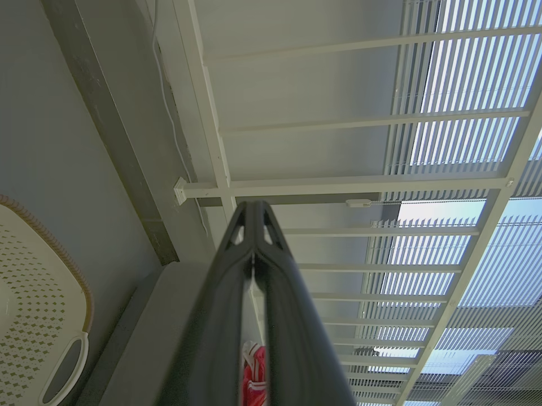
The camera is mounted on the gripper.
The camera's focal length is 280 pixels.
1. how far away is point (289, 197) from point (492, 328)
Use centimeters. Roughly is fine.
Approximately 128 centimetres.
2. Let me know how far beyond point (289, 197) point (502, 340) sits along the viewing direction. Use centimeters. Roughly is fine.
Approximately 41 centimetres.
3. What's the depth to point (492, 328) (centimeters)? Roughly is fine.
Approximately 147 centimetres.
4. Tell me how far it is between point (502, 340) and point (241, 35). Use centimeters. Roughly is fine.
Approximately 194 centimetres.
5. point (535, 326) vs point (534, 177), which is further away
Point (535, 326).
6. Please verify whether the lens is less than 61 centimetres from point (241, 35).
No.
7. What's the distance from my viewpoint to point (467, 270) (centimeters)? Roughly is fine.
Approximately 103 centimetres.
